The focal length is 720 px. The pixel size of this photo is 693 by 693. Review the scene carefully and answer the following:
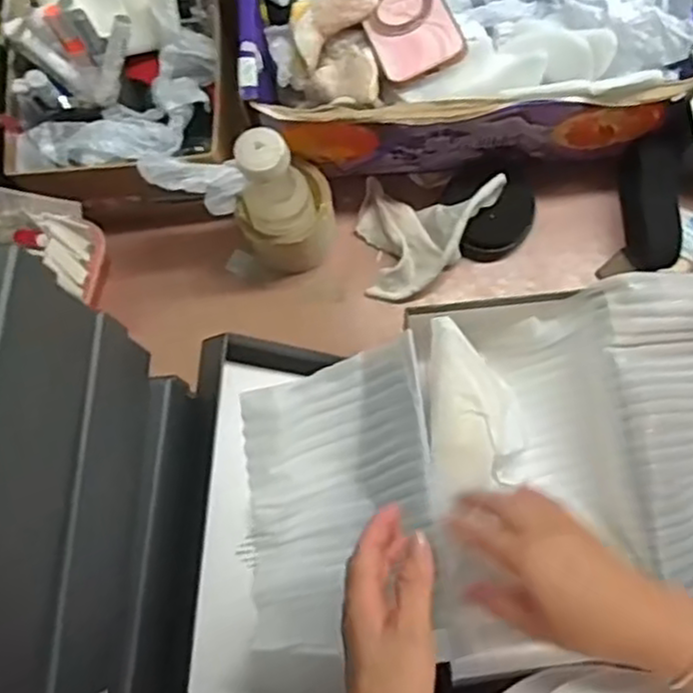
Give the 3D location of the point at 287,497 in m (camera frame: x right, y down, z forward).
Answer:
(-0.044, 0.119, 0.588)

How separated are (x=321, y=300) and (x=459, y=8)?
305 mm

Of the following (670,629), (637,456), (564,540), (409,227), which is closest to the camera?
(670,629)

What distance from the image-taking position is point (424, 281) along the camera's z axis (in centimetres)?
69.2

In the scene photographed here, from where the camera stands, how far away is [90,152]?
2.090 ft

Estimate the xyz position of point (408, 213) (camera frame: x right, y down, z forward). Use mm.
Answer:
(63, -133, 704)

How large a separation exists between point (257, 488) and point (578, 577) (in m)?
0.264

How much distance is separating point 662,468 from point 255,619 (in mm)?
340

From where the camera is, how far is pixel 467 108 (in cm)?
60.0

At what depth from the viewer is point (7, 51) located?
67.5 centimetres

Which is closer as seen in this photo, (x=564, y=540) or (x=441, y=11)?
(x=564, y=540)

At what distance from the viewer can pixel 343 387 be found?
625 mm

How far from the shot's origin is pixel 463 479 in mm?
591

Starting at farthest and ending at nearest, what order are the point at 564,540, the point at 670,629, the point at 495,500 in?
the point at 495,500 → the point at 564,540 → the point at 670,629

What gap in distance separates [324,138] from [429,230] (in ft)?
0.438

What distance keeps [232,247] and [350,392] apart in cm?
20.7

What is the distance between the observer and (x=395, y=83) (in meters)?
0.605

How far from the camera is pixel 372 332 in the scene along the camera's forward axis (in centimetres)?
70.9

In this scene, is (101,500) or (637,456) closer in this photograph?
(101,500)

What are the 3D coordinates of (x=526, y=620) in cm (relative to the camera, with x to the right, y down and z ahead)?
(11.4, 17.1, 45.2)

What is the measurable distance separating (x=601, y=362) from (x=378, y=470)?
0.212m

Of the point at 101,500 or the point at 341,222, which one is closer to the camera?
the point at 101,500

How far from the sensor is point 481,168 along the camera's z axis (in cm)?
68.0
